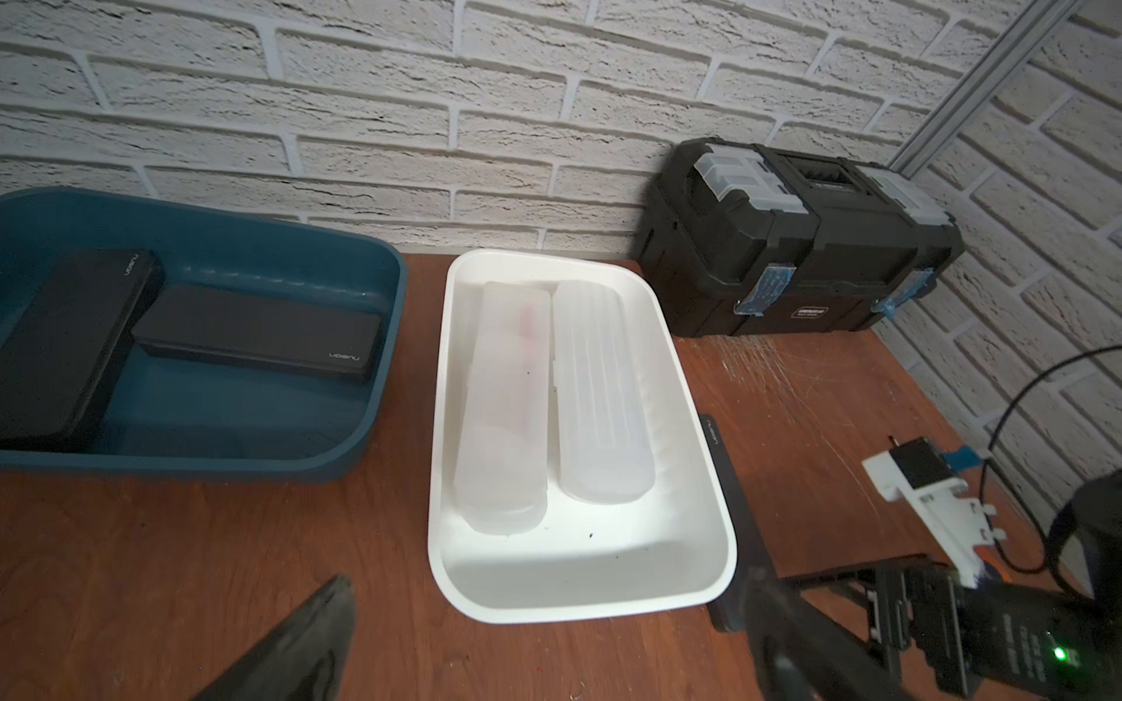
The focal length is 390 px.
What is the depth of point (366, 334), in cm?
40.4
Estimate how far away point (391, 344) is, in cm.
35.3
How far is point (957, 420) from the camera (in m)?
0.590
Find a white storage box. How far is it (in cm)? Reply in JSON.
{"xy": [582, 606], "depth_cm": 27.2}
